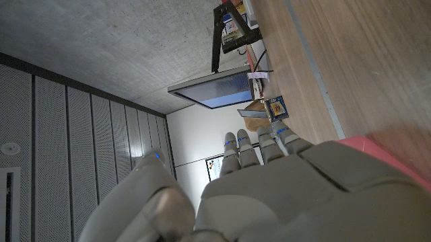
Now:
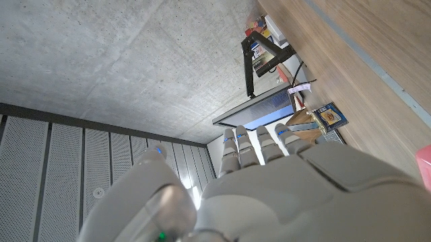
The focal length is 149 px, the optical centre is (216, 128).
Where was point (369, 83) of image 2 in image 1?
[307, 81]
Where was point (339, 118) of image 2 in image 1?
[284, 111]
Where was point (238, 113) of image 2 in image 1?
[196, 86]
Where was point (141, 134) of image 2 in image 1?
[83, 87]
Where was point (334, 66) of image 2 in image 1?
[287, 58]
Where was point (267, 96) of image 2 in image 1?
[227, 75]
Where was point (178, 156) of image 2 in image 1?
[131, 121]
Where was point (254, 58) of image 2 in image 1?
[225, 32]
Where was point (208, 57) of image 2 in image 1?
[177, 15]
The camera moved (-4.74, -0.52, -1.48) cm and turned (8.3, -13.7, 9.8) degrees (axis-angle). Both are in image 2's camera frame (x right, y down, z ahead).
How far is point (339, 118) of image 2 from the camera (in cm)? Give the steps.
In image 1: (284, 111)
Lens distortion: small
Corrected for the turn = (284, 111) rotated by (-8.3, 13.7, -9.8) degrees = (329, 115)
Shift in x = 329 − 339 = -10 px
Pixels from centre = 329 − 216 = 113 px
Depth = (focal length × move right − pixels from centre × move ahead) / shift = (149 × (-4.74) − 113 × (-1.48)) / (-10) = (-706.26 − (-167.24)) / (-10) = -539.02 / (-10) = 53.9 cm
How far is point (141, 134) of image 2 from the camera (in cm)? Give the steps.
In image 1: (83, 87)
Lens distortion: small
Corrected for the turn = (83, 87) rotated by (-8.3, 13.7, -9.8) degrees = (136, 130)
Shift in x = 136 − 141 = -5 px, too small to triangulate
Depth ≈ 171.0 cm
